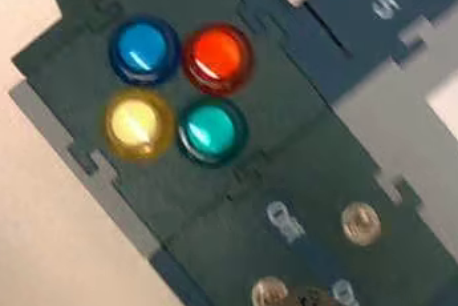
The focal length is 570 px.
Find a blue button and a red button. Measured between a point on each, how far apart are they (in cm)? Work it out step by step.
Blue button: at (144, 44), depth ~ 25.0 cm
Red button: at (218, 51), depth ~ 25.1 cm
Gap across the image ~ 3.3 cm
Depth gap = 25.1 - 25.0 = 0.1 cm
Distance = sqrt(gap across the image**2 + depth gap**2) = sqrt(3.3**2 + 0.1**2) = 3.3 cm
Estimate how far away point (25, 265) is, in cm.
34.3
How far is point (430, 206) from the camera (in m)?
0.264
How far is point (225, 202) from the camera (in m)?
0.260
